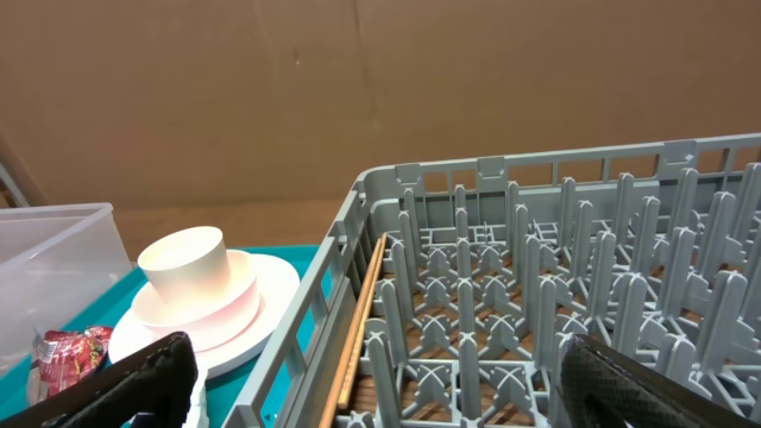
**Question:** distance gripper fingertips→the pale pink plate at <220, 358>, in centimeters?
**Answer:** That's about 28.5 centimeters.

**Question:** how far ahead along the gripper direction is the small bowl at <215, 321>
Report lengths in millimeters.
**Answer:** 195 millimeters or so.

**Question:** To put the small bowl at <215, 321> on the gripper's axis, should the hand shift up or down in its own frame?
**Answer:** It's down in the gripper's frame.

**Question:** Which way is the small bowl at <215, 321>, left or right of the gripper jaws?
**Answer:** Should be left.

